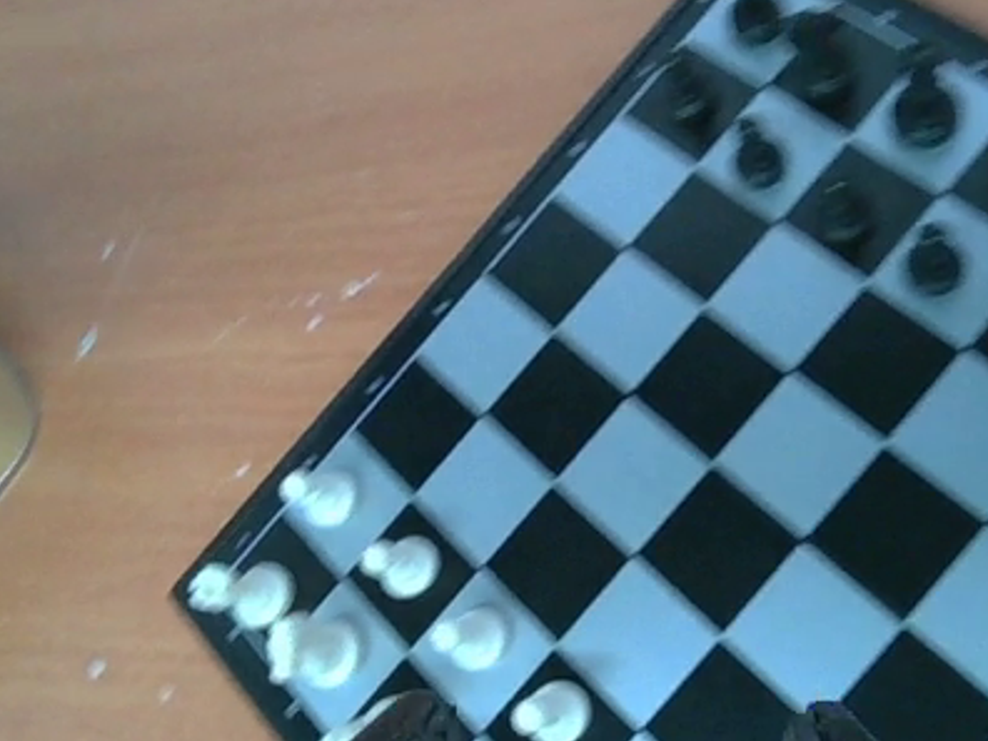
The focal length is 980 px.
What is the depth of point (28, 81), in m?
0.42
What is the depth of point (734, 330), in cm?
27.0
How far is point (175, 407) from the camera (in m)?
0.34
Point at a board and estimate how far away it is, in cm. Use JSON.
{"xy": [792, 425], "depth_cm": 25.7}
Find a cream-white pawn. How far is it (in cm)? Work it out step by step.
Location: (552, 717)
Opposite edges: (529, 740), (580, 689)
Span in pixels = sqrt((580 - 529)^2 + (740 - 689)^2) = 72 px
Real span: about 1.9 cm
Depth = focal length * real span / span in pixels = 980 * 1.9 / 72 = 25.9 cm
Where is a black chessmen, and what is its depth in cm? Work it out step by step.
Location: (924, 111)
Opposite edges: (925, 46), (925, 148)
Span in pixels = 148 - 46 = 102 px
Real span: about 2.9 cm
Depth = focal length * real span / span in pixels = 980 * 2.9 / 102 = 27.9 cm
